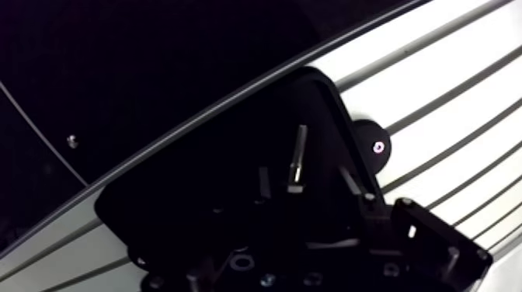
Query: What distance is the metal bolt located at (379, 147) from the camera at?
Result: approx. 0.197 meters
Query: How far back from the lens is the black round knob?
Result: approx. 0.196 meters
